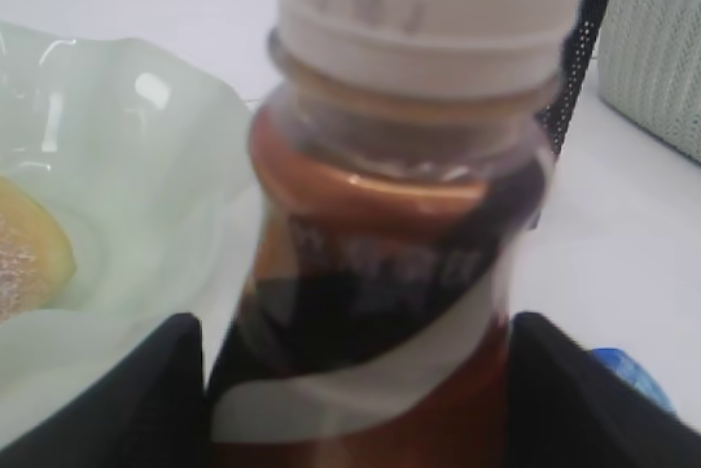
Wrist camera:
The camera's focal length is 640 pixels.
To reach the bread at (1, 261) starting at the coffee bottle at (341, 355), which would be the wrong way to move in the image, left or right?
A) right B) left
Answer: A)
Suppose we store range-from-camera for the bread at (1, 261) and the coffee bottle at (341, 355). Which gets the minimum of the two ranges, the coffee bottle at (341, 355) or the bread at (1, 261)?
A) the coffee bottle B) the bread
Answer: A)
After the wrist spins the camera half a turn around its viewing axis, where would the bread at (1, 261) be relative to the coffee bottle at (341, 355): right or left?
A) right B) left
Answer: A)
